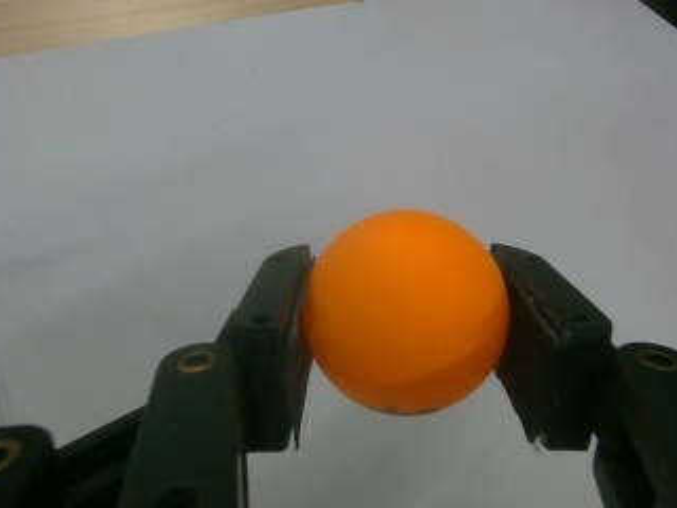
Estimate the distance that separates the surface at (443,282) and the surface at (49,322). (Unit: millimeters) 164 mm
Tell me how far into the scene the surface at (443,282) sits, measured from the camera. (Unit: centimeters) 6.9 cm
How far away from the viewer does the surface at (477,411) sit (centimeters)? 18.6 cm
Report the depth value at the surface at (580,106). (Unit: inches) 12.5 in
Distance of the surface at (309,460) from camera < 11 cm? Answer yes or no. no
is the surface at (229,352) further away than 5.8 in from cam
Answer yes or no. no
